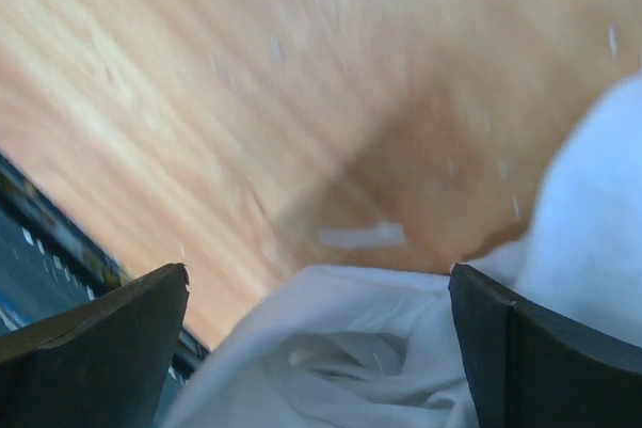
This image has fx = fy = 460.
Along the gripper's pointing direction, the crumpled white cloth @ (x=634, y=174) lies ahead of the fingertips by 10 mm.
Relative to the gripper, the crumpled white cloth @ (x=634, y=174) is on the right.
